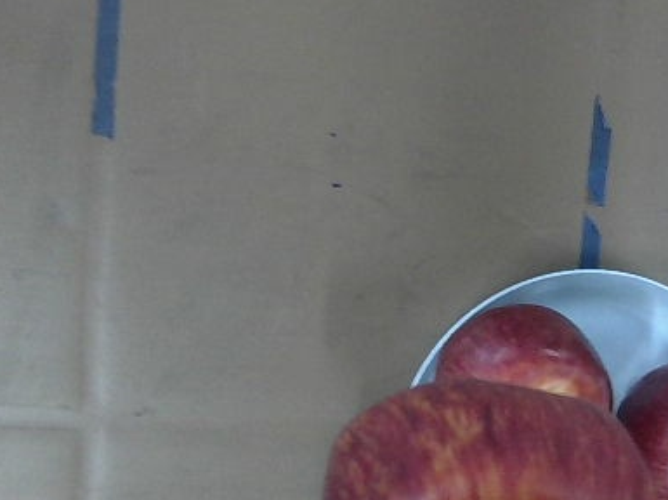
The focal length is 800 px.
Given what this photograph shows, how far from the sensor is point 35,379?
0.393 metres

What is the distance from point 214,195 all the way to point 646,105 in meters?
0.213

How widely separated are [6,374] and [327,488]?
297 millimetres

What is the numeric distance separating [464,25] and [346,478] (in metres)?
0.291

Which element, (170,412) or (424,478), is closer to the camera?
(424,478)

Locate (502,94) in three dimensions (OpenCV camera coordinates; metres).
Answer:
(0.081, -0.075, 0.381)

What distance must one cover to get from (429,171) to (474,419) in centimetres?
26.3

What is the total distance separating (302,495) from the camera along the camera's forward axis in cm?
39.7

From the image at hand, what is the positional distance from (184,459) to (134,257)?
10.0cm

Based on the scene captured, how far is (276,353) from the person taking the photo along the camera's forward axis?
39.1 centimetres

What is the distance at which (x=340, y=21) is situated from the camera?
378 millimetres

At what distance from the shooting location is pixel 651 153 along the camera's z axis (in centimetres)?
38.2

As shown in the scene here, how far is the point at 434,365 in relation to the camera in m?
0.376

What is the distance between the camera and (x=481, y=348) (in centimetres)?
32.7

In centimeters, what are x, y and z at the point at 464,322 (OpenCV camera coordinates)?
(6.1, 3.4, 37.0)

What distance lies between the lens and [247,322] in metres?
0.390

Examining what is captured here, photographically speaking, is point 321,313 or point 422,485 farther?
point 321,313

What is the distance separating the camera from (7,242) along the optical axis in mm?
388

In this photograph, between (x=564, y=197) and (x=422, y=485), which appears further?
(x=564, y=197)

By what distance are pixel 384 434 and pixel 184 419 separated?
0.909ft

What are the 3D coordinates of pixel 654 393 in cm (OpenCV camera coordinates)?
(14.3, 6.4, 34.4)
